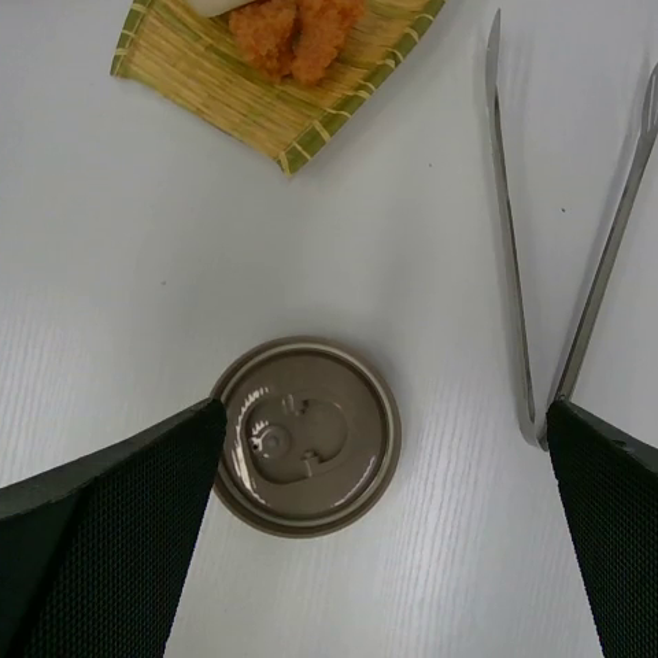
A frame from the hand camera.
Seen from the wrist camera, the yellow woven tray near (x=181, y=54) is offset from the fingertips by 12.5 cm to the left.
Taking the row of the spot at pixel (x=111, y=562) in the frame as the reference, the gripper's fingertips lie above it.
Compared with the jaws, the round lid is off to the left.
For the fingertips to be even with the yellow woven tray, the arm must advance 25.6 cm.
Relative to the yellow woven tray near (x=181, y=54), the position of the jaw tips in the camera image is lower.
